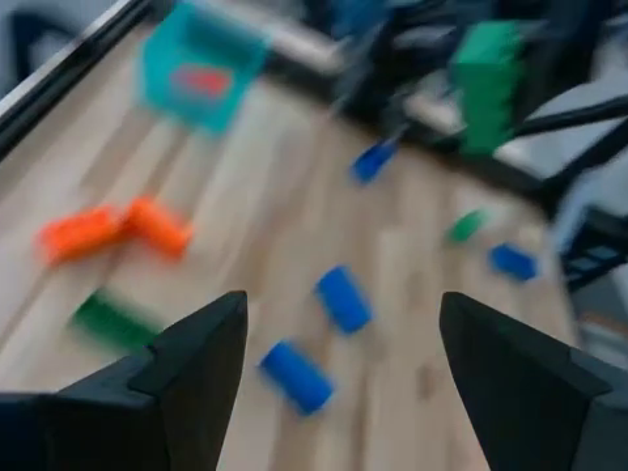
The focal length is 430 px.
How far off is point (323, 372) from whoever took this picture? 16.2 inches
Now determine: point (385, 191) or point (435, 131), which is farther from the camera? Point (435, 131)
Which is further into the scene, point (97, 355) or point (264, 339)? Point (264, 339)
Give the depth of point (414, 149) relative to the camera. 28.0 inches
How far back from the lens is point (189, 160)? 19.7 inches
Next, the distance between point (189, 160) and point (97, 355). 9.7 inches
